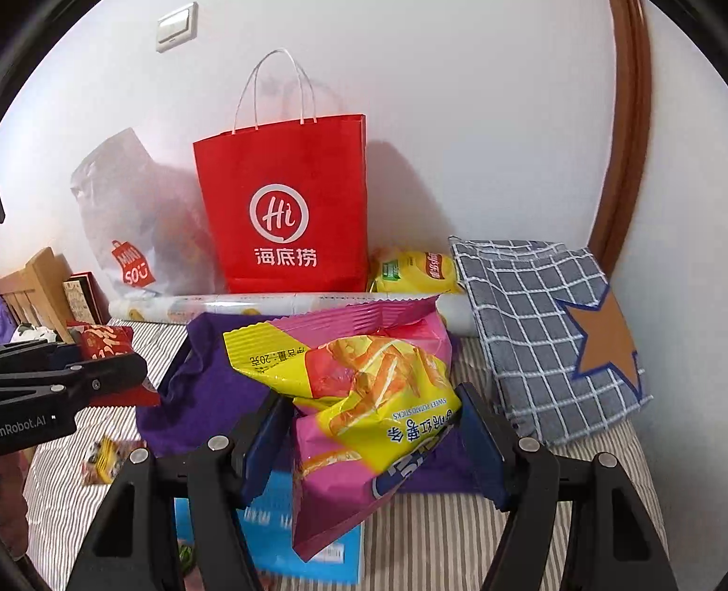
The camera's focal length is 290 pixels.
Input: Between pixel [619, 358] and pixel [416, 295], how far is it?
[A] 314mm
[B] 616mm
Output: [A]
Input: How far are pixel [277, 91] and pixel [291, 90] from each other?
[A] 48mm
[B] 103mm
[C] 219mm
[D] 23mm
Output: [D]
Input: Determine the distance from pixel [549, 455] to pixel [358, 190].
[A] 1423mm
[B] 324mm
[C] 154mm
[D] 679mm
Output: [B]
Input: What's the depth to pixel [358, 190]?
[A] 642mm
[B] 329mm
Output: [B]
Input: depth check: pixel [549, 455] vs pixel [504, 217], which is farther
[A] pixel [504, 217]
[B] pixel [549, 455]
Output: [A]
Input: What distance separates pixel [291, 90] from the camera?
[A] 169mm
[B] 1545mm
[C] 353mm
[D] 739mm
Output: [C]
